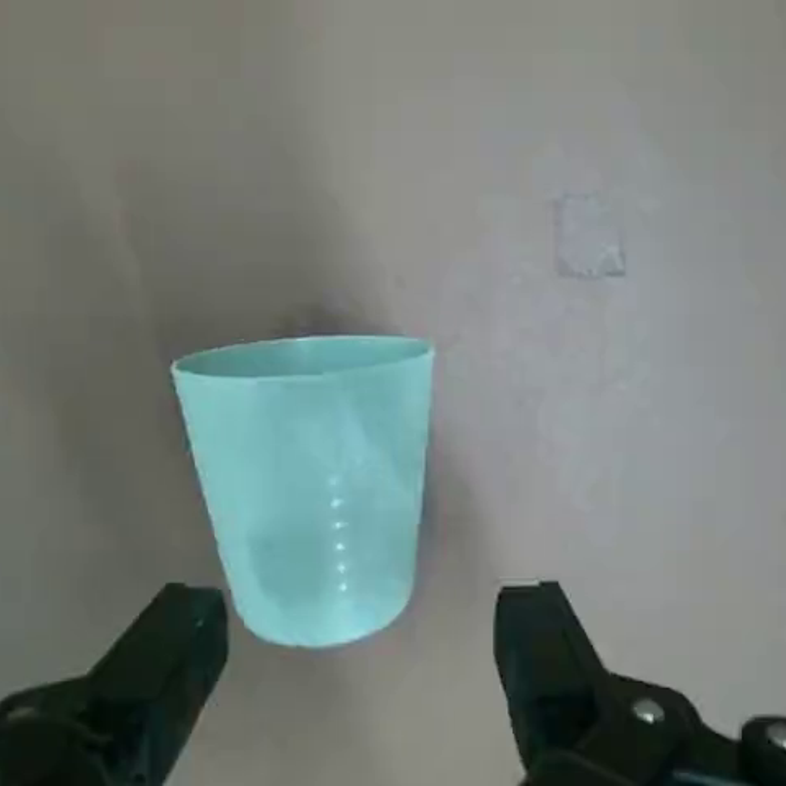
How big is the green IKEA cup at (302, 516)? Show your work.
Physical span ≈ 9.2 cm
Opposite edges: (302, 338), (302, 645)
Apparent span = 645 − 338 = 307 px
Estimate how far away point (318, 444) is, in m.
0.156
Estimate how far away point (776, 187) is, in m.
0.219
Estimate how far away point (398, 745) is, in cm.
24.0
